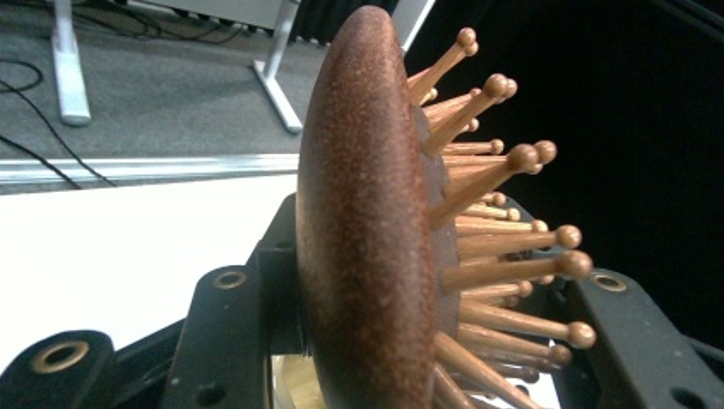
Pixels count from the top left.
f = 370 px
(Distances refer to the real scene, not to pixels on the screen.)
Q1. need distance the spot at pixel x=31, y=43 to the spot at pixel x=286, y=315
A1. 173.1 cm

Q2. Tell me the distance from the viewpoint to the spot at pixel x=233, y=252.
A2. 31.0 cm

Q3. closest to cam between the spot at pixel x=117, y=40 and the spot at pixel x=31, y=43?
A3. the spot at pixel x=31, y=43

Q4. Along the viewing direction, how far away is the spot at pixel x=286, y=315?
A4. 8.0 cm

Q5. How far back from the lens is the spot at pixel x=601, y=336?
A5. 6.2 cm

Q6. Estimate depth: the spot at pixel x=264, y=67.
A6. 167.0 cm

